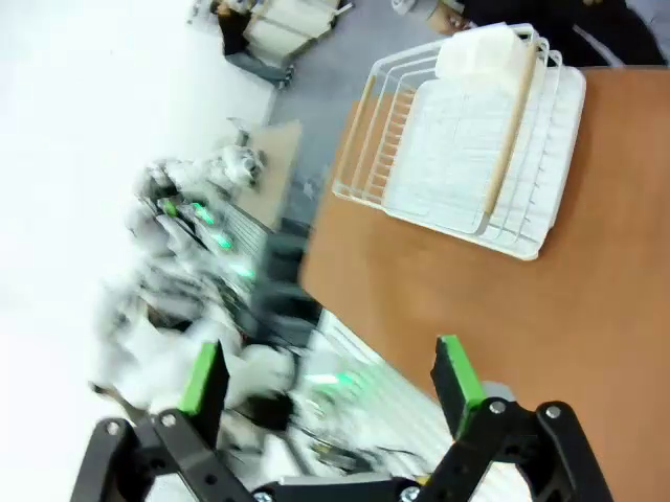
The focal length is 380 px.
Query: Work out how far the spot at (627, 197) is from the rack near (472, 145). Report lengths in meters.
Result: Close to 0.31 m.
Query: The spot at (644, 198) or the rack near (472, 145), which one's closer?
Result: That's the spot at (644, 198).
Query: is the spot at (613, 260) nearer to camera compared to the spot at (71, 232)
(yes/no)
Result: Yes
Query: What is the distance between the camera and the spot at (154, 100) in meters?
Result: 3.14 m from the camera.
